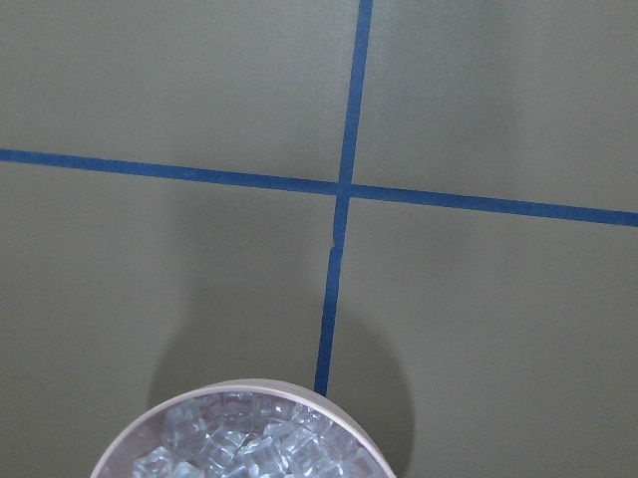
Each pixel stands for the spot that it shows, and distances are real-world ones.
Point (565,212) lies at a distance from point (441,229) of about nine centimetres.
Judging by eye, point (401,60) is thirty-five centimetres from the camera.
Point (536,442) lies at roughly thirty-four centimetres from the camera.
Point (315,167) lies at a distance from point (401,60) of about ten centimetres.
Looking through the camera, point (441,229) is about thirty-five centimetres away.
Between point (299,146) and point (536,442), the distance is twenty-eight centimetres.
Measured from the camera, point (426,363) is thirty-five centimetres away.
